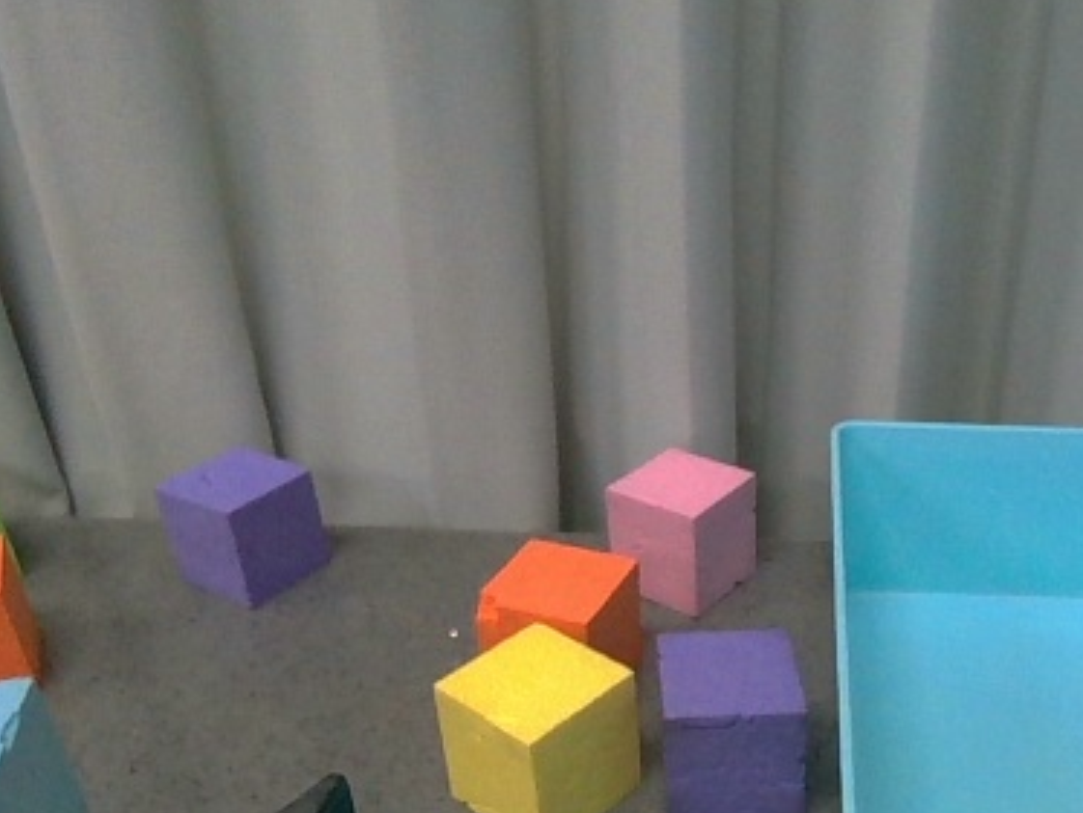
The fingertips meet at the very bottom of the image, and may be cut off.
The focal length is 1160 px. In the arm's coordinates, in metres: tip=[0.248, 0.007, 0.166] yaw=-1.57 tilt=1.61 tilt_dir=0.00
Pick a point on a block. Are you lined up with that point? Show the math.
Block: pixel (542, 739)
Where the gripper would land if lowered straight down: below the image
Error right in the image ≈ -0.080 m
Error up in the image ≈ 0.279 m
Image right, in the arm's axes = (cos(yaw), sin(yaw)) = (cos(-1.57), sin(-1.57)) = (0.001, -1.000)
Image up, in the arm's axes = (-sin(yaw), cos(yaw)) = (1.000, 0.001)
Move = error right · image right + error up · image up = -0.080 · (0.001, -1.000) + 0.279 · (1.000, 0.001) = (0.279, 0.080) m
New position = tip + move = (0.248, 0.007) + (0.279, 0.080) = (0.527, 0.087) m
Distance to move = √(0.279² + 0.080²) = 0.290 m
Lined up (within 0.02 m)? 0.290 ≥ 0.02, so no
